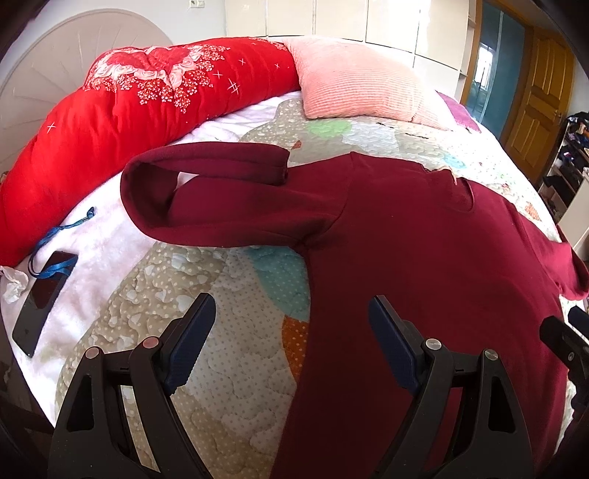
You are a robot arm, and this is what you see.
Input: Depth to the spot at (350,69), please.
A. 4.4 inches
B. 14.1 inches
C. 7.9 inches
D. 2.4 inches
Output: B. 14.1 inches
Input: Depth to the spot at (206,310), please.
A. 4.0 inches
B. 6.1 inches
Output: A. 4.0 inches
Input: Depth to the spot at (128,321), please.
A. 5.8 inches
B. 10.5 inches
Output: A. 5.8 inches
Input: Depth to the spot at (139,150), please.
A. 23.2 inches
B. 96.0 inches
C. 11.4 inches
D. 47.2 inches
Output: C. 11.4 inches
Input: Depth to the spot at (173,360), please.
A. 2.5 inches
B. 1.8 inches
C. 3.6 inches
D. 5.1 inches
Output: A. 2.5 inches
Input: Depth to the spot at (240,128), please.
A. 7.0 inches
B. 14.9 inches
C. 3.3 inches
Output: B. 14.9 inches
